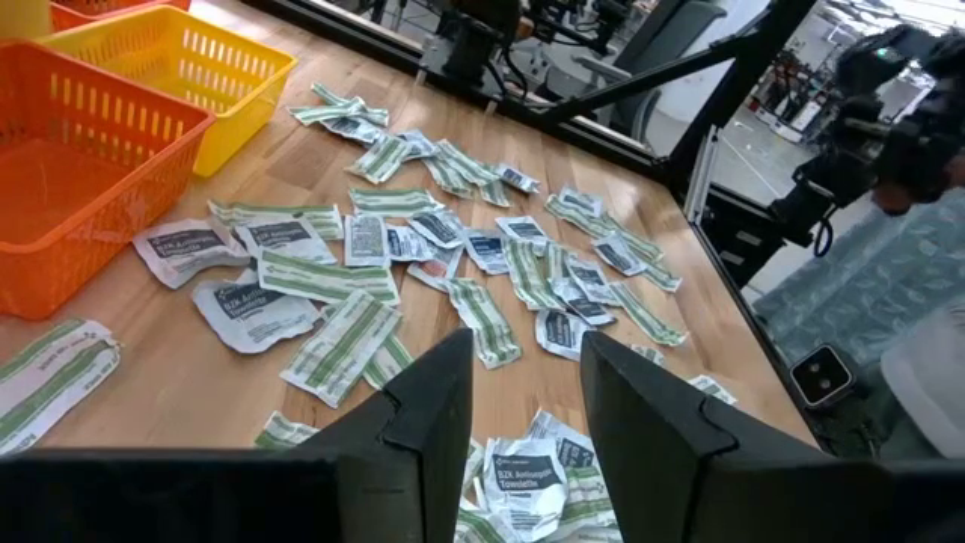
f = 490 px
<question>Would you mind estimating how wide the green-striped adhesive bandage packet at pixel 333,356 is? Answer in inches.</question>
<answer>1.3 inches</answer>
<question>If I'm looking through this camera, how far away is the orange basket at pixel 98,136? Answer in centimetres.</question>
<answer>30.9 centimetres</answer>
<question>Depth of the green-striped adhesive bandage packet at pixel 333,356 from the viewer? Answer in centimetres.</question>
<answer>27.6 centimetres</answer>
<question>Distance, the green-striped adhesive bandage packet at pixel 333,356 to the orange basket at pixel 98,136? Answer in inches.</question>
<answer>8.4 inches</answer>
